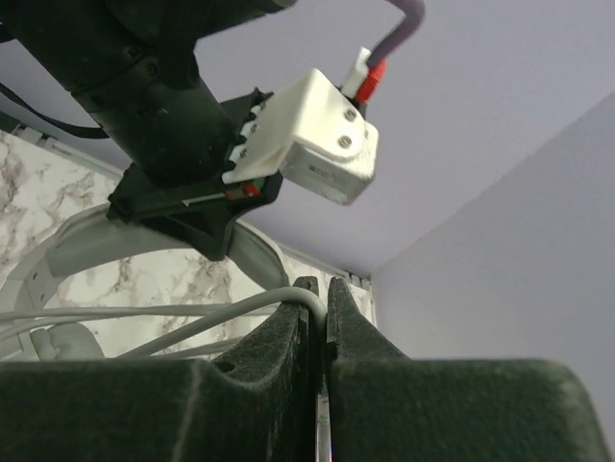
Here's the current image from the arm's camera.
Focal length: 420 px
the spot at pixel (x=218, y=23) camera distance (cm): 16.2
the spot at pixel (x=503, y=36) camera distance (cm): 55.3
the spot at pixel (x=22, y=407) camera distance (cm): 3.3
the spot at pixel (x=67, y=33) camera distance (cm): 17.5
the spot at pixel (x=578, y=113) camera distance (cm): 64.2
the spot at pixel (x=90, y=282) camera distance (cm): 56.4
